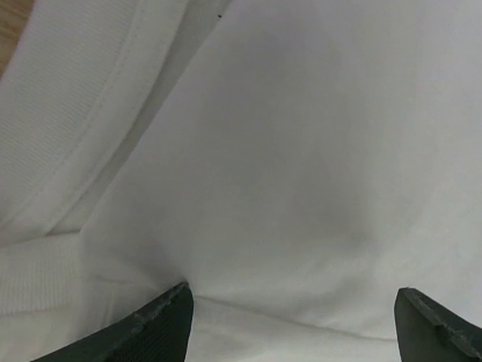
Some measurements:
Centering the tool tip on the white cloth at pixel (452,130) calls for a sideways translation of 55 mm to the right.
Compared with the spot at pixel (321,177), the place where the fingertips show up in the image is lower.
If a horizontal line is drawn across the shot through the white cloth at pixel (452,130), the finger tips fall below it.
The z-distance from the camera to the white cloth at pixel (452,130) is 157 mm.
